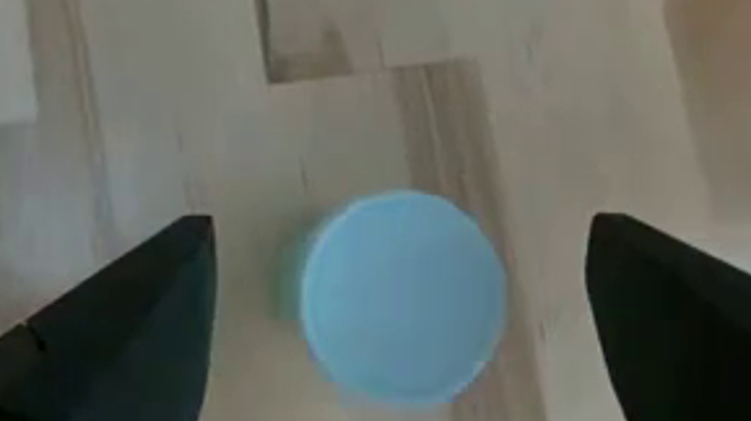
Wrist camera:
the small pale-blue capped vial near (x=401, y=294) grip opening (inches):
1
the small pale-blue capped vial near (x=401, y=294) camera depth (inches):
4
